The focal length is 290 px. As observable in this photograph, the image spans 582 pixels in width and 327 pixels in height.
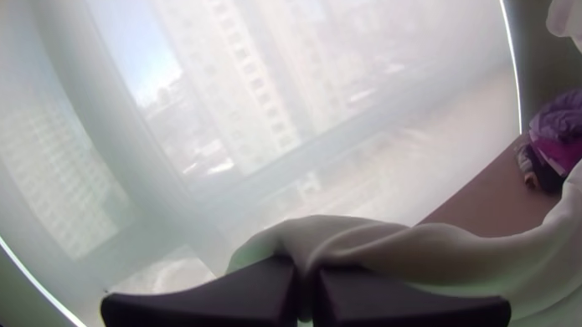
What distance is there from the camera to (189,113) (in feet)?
2.040

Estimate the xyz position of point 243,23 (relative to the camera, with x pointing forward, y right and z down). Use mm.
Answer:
(597, -110, -318)

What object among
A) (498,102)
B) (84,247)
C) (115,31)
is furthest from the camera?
(498,102)

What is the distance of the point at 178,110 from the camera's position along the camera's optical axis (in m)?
0.612

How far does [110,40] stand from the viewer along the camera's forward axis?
1.678 ft

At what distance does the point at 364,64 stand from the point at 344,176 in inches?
12.39

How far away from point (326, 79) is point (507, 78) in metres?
0.817

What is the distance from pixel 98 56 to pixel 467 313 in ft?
2.352

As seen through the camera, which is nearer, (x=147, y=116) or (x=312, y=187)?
(x=147, y=116)

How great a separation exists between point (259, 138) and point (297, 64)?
20.0 centimetres

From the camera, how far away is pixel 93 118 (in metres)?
0.549

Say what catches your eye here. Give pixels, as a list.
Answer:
- shirt [566,242]

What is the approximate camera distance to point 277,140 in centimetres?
70.9

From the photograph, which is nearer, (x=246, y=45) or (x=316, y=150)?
(x=246, y=45)

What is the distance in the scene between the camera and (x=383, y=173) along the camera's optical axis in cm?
83.8

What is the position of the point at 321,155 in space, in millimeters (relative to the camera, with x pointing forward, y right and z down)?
(759, 79, -22)

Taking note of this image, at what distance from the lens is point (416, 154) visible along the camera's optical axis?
85.4cm

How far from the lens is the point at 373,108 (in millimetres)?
760
